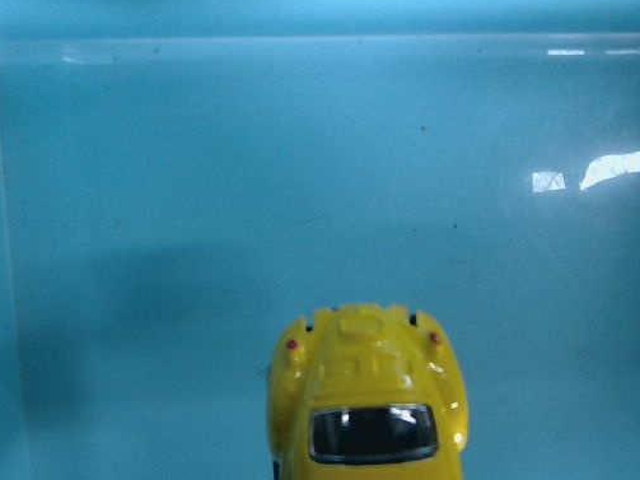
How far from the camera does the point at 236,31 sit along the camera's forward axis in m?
0.20

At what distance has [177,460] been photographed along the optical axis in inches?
9.18

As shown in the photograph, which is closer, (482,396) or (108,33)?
(108,33)

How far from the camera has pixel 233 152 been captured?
0.22 m

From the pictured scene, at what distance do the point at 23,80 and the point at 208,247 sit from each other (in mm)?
88

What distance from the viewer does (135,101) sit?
21.0 centimetres

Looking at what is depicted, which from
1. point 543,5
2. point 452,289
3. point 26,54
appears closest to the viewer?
point 543,5

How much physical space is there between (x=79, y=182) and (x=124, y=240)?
0.086 ft

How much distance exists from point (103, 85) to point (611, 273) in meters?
0.21

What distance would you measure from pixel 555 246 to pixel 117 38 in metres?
0.18

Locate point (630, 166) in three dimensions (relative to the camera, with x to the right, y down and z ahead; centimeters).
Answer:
(12.1, -2.9, 22.9)

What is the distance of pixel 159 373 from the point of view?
227 mm

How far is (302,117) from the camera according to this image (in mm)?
216

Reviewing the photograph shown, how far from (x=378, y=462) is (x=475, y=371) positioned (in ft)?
0.43

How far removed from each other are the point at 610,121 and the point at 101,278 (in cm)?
20.2

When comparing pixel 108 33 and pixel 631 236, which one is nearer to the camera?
pixel 108 33

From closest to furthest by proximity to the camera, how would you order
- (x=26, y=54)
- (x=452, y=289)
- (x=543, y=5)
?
(x=543, y=5) → (x=26, y=54) → (x=452, y=289)

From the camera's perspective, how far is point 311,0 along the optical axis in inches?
6.64

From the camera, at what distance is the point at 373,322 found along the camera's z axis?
0.14 metres

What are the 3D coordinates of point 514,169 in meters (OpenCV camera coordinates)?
(0.075, -0.027, 0.226)

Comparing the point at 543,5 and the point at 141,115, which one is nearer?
the point at 543,5

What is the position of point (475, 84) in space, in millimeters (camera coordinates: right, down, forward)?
(58, -58, 219)

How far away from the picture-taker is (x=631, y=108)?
0.23 m
